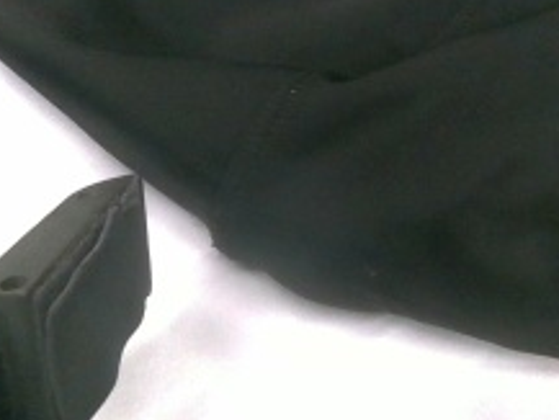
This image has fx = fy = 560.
[request] How far does the camera sit from the spot at pixel (305, 300) in cm? Number only.
[reply] 14.9
[request] For the spot at pixel (222, 418) and the spot at pixel (227, 153), which is farther from the camera?
[reply] spot at pixel (227, 153)
[request] Quick one: depth of the fabric at (361, 202) in cm? Number only.
[reply] 16.0
[request] Tell me how far into the scene the spot at pixel (531, 14) sits, measured from the camera. [cm] Number only.
[reply] 19.6
[request] Tell me the distance from the camera to the spot at pixel (423, 240). [cm] Number only.
[reply] 15.5
[request] camera to the spot at pixel (516, 279) distance pls
[cm] Number only.
[reply] 14.8
